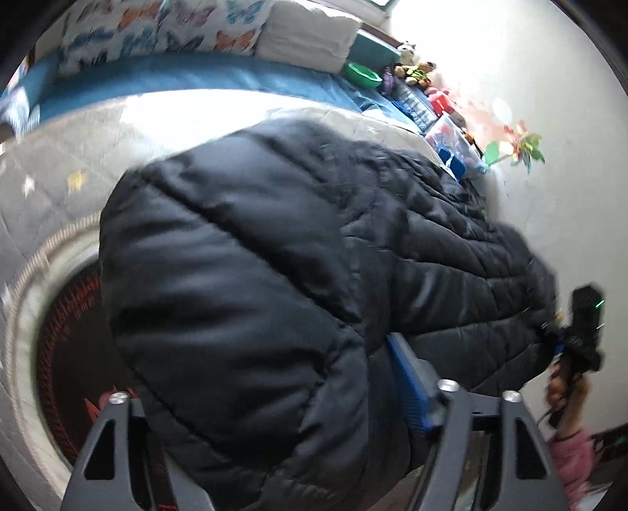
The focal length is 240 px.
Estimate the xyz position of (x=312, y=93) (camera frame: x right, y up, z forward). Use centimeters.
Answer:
(-1.8, 99.2, 107.0)

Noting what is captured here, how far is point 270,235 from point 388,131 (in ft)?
1.670

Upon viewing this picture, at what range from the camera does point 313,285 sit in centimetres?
9.2

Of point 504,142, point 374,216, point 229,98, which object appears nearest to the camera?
point 374,216

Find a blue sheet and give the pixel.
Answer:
[196,74]

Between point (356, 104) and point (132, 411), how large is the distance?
5.377 ft

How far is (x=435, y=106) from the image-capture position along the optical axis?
4.437ft

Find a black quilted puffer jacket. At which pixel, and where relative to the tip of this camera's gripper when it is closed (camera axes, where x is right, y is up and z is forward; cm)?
(255, 235), offset (-2.2, 4.8, -4.6)

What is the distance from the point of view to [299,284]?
91 millimetres

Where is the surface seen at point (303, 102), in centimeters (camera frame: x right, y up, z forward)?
(-2.2, 30.6, 35.7)

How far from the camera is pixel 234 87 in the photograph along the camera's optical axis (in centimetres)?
82.8

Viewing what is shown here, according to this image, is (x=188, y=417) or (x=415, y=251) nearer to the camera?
(x=188, y=417)

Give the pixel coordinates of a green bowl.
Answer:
(362, 74)

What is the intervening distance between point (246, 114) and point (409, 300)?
0.325 m

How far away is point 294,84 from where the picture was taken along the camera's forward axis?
3.410 ft

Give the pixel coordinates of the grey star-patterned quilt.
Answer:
(59, 177)

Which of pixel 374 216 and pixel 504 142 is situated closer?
pixel 374 216

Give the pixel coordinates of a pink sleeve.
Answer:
(573, 460)

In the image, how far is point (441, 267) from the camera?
16.1cm

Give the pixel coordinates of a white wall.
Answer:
(529,79)

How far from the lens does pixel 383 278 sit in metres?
0.126

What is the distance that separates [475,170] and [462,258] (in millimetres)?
1599

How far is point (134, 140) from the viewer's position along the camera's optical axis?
0.174 meters
